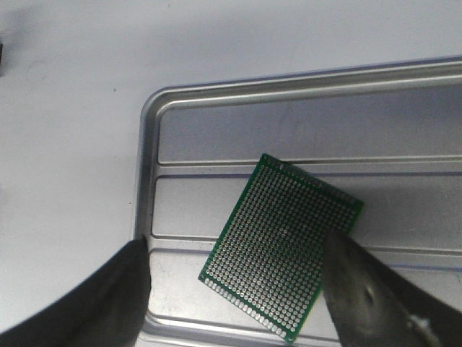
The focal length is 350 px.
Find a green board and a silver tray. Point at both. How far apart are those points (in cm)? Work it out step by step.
Green board: at (263, 265), depth ≈ 19.3 cm
Silver tray: at (376, 130), depth ≈ 18.8 cm
Difference in the image plane ≈ 9.3 cm
Depth difference = 19.3 - 18.8 = 0.5 cm
Distance = √(difference in the image plane² + depth difference²) = √(9.3² + 0.5²) = 9.3 cm
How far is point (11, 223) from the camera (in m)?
0.259
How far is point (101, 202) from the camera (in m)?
0.237
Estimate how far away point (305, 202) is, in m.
0.193
